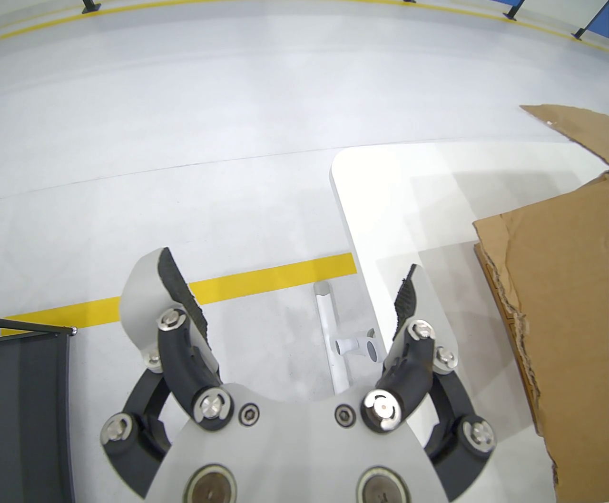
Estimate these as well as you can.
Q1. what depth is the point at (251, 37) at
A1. 1539 millimeters

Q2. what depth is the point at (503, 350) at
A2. 255 millimeters

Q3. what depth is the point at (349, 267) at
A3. 999 millimeters

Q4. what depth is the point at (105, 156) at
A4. 1093 millimeters

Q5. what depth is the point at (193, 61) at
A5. 1398 millimeters

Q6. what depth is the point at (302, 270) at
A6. 974 millimeters

